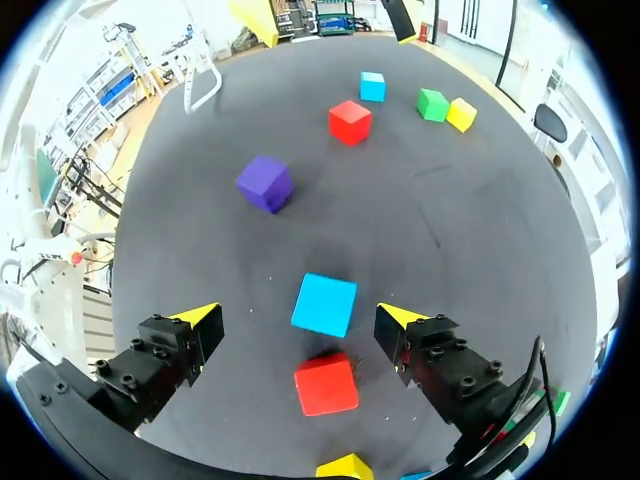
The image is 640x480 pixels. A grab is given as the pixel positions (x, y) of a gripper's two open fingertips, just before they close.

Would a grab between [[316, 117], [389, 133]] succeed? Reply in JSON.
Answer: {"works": true}

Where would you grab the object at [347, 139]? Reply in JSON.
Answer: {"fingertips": [[323, 114], [384, 141]]}

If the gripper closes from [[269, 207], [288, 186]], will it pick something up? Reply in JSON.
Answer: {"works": false, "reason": "too_narrow"}

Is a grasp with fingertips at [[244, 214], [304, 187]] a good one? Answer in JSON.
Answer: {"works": true}

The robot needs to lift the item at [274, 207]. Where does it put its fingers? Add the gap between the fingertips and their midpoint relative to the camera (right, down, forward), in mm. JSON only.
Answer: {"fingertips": [[256, 221], [300, 174]], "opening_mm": 54, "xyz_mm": [-22, -29, 167]}

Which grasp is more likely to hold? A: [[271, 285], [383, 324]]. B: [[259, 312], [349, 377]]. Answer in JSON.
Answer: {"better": "A", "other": "slips"}

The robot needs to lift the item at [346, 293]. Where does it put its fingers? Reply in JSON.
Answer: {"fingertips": [[286, 297], [365, 315]]}

